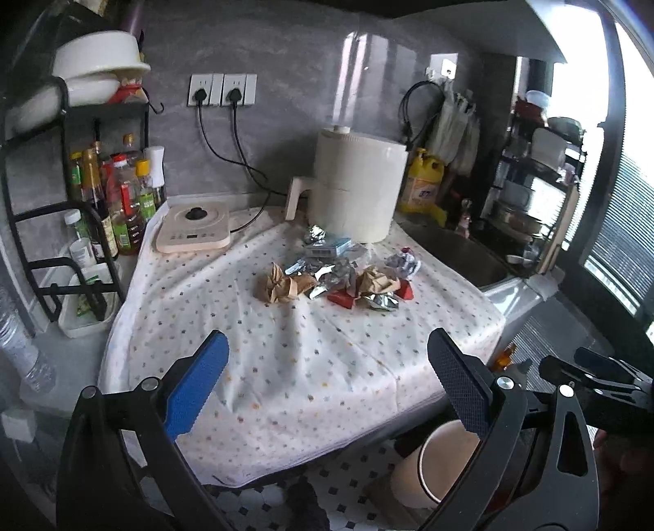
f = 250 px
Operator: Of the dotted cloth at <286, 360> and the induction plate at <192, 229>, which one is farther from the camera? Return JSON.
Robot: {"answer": "induction plate"}
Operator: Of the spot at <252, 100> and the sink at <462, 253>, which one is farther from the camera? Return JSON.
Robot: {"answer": "sink at <462, 253>"}
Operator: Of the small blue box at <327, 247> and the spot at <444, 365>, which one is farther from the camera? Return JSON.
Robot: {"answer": "small blue box at <327, 247>"}
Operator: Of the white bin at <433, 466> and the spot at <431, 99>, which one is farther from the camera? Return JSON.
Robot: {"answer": "spot at <431, 99>"}
